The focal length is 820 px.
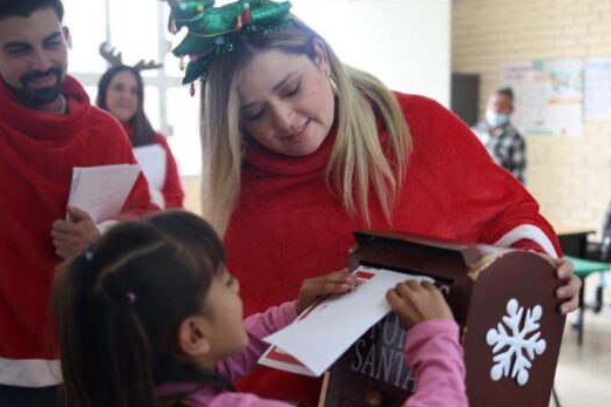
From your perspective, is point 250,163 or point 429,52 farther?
point 429,52

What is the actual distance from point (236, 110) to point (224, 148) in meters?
0.10

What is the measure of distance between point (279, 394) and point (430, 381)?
0.53m

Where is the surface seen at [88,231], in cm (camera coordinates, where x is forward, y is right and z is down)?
(157, -41, 5)

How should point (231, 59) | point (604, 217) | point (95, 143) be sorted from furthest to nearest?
point (604, 217)
point (95, 143)
point (231, 59)

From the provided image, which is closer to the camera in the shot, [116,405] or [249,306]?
[116,405]

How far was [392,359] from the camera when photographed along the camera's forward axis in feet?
3.65

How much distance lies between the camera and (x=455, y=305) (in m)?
1.06

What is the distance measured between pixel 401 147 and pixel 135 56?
4.85 metres

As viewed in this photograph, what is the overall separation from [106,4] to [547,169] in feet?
11.5

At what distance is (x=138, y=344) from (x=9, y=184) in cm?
77

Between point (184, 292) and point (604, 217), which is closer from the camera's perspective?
point (184, 292)

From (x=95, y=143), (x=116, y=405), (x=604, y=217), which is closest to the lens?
(x=116, y=405)

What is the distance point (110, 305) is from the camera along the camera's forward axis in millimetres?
983

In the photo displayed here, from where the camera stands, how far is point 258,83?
141cm

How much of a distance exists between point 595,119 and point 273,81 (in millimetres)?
5071

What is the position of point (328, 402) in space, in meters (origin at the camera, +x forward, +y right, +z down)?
(1.20, 0.03, 0.29)

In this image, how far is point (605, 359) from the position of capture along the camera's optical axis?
461 centimetres

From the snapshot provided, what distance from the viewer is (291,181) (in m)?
1.51

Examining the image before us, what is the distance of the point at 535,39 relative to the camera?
21.0ft

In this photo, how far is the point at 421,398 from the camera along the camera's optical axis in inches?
37.9

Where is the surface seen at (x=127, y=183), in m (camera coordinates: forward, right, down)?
(1.75, -0.37, -0.04)

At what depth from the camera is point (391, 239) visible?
1.18 metres
